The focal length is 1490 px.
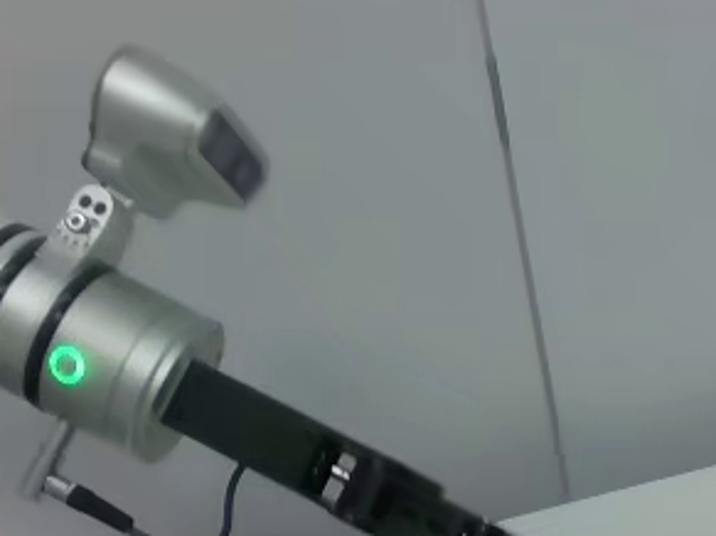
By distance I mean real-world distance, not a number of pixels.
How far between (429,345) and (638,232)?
0.127 m

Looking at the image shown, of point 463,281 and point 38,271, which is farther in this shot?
point 463,281

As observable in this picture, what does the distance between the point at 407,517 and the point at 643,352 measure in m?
0.330

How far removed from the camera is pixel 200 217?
0.764m

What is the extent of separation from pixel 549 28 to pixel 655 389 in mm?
209

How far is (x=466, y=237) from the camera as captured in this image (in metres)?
0.784

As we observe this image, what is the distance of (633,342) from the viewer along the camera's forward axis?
31.91 inches

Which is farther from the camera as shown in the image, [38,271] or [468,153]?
[468,153]

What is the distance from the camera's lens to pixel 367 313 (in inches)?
31.05

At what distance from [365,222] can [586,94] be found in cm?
13.2

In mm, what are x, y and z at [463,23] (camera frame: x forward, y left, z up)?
(755, -53, 123)

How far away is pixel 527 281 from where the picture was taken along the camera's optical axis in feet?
2.608

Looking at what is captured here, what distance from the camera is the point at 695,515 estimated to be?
712 millimetres

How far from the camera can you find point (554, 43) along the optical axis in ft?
2.504

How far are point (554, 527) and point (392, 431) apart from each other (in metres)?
0.116

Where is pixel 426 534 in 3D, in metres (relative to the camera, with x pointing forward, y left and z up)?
(0.515, -0.024, -0.093)

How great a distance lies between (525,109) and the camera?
771 millimetres

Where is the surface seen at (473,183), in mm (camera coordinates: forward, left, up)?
(778, -60, 44)

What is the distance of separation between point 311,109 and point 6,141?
0.150 metres

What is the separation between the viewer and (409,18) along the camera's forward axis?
0.751 m

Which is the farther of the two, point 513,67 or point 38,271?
point 513,67
